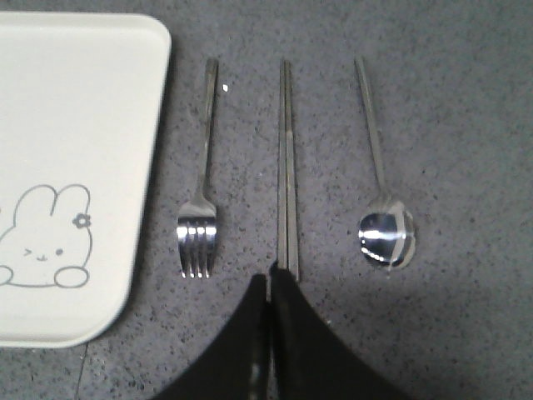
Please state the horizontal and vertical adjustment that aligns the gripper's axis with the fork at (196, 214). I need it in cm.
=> The gripper should go 4.7 cm left and 3.6 cm down.
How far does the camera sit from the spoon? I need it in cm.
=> Approximately 26.5 cm.
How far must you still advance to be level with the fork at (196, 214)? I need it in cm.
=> The fork at (196, 214) is 14.2 cm ahead.
